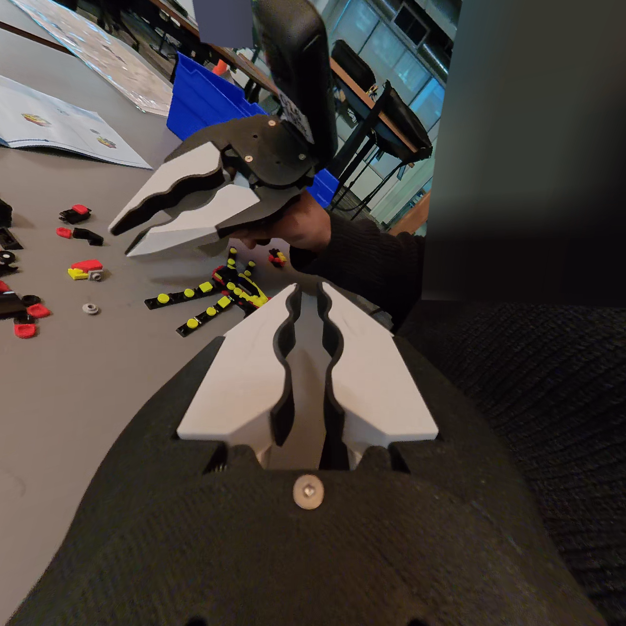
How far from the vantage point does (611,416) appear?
137mm

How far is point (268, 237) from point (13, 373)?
0.194 meters

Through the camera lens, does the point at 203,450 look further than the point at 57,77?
No

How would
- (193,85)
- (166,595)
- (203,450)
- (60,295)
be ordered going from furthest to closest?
(193,85)
(60,295)
(203,450)
(166,595)

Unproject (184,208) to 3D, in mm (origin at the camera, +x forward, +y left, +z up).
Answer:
(217, 106, 86)

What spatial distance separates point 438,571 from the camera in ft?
0.135

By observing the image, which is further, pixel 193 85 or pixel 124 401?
pixel 193 85

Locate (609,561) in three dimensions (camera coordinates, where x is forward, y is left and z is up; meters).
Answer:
(0.115, -0.130, -0.109)

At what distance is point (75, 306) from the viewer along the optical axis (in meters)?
0.170

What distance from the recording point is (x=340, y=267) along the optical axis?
322 millimetres

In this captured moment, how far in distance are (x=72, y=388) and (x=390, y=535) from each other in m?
0.174

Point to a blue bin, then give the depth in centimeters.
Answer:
(210, 101), 40.5 centimeters

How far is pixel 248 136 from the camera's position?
0.209 metres

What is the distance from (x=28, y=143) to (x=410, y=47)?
6.538 meters

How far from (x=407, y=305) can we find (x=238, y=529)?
0.356m

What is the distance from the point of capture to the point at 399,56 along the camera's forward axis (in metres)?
4.812

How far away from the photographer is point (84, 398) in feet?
0.469

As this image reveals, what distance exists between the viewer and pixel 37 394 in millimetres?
132
